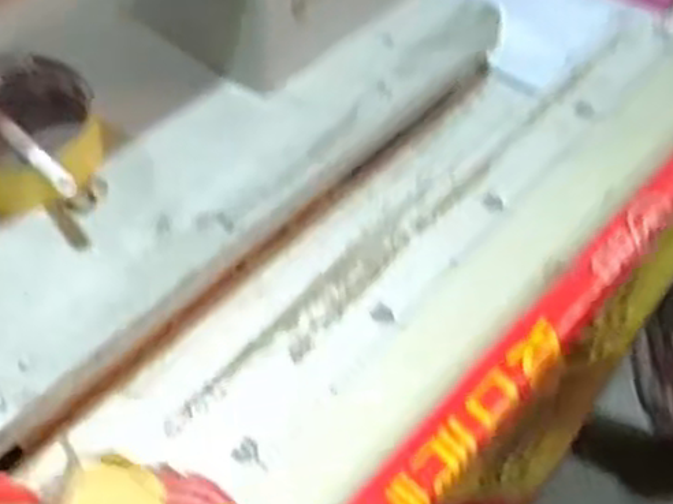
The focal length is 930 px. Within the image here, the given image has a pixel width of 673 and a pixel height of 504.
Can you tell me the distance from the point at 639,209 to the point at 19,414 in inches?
13.75

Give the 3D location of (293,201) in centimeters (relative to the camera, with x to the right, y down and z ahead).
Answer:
(-2.2, -2.5, 45.0)

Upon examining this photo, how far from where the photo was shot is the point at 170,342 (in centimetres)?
45.0

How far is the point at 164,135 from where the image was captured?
46.6 cm

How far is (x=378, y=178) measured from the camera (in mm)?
529

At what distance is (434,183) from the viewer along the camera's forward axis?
0.531 metres

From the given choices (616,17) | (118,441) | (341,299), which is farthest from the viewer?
(616,17)

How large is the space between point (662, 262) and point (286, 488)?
0.417 meters

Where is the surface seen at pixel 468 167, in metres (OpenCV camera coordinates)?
(0.075, -0.049, 0.542)

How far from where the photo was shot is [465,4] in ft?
1.792

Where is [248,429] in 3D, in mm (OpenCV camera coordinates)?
(-41, 81, 431)

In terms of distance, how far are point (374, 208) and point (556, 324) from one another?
0.370ft

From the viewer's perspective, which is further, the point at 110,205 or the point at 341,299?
the point at 341,299

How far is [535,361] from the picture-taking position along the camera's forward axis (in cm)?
46.1

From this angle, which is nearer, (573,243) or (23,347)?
(23,347)

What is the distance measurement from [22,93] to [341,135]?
16.7 centimetres

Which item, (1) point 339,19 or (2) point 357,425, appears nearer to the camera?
(2) point 357,425

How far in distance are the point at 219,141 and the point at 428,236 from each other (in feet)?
0.416

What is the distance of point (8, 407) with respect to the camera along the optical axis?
367mm

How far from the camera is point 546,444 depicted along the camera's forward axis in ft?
2.971

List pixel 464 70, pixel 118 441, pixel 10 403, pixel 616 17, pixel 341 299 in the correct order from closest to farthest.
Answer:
pixel 10 403 < pixel 118 441 < pixel 341 299 < pixel 464 70 < pixel 616 17

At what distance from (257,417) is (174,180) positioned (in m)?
0.119

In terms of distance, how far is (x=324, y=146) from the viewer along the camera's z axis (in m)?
0.466
